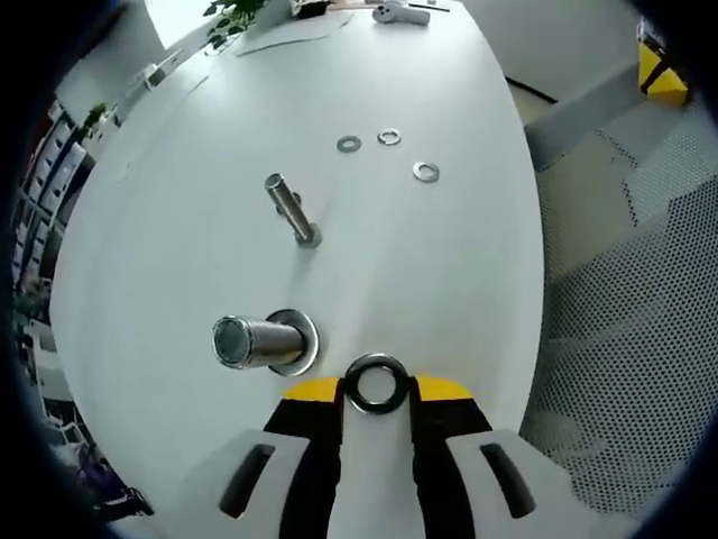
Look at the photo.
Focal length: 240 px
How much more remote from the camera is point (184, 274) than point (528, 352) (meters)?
0.024 m
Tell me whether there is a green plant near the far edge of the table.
Yes, green leaves are visible near the far edge of the table.
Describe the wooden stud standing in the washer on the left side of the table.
The stud standing in the washer is not wooden; it is shiny, silver-coloured metal.
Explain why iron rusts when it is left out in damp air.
Iron rusts because it reacts with oxygen and water to form hydrated iron oxide.
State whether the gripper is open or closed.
Closed around a ring
